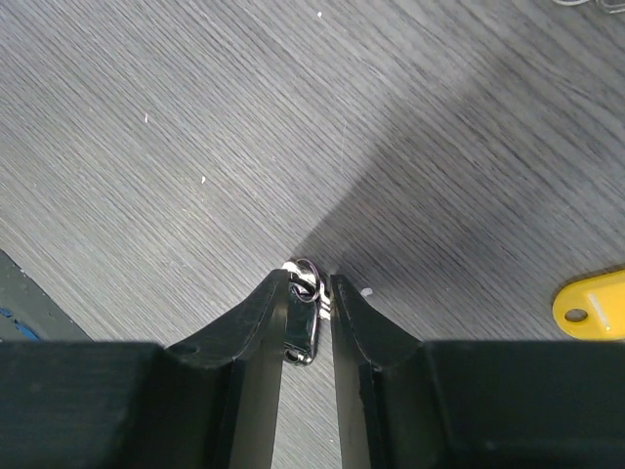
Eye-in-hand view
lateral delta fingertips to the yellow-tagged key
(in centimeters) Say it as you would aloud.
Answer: Eight centimetres to the right
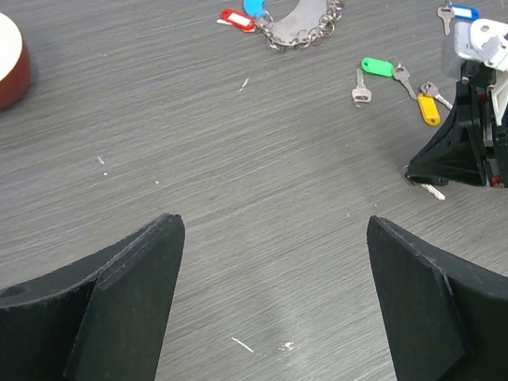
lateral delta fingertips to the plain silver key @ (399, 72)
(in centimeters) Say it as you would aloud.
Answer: Sixteen centimetres to the right
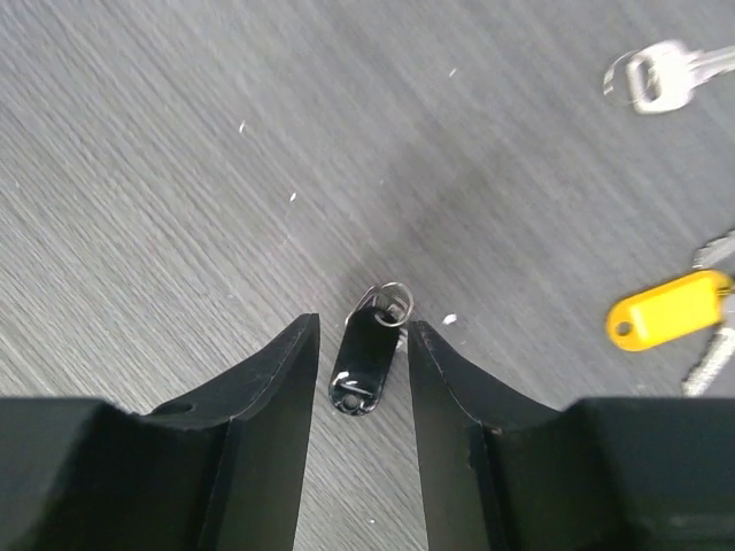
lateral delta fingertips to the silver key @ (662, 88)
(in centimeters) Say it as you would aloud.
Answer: Eleven centimetres to the right
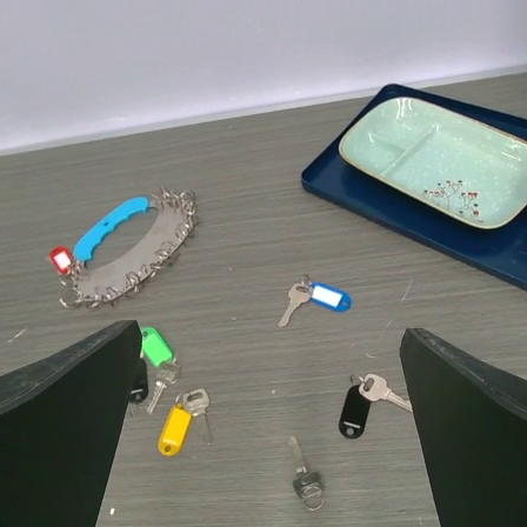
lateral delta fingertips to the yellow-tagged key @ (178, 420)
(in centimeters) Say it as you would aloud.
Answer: Nine centimetres to the left
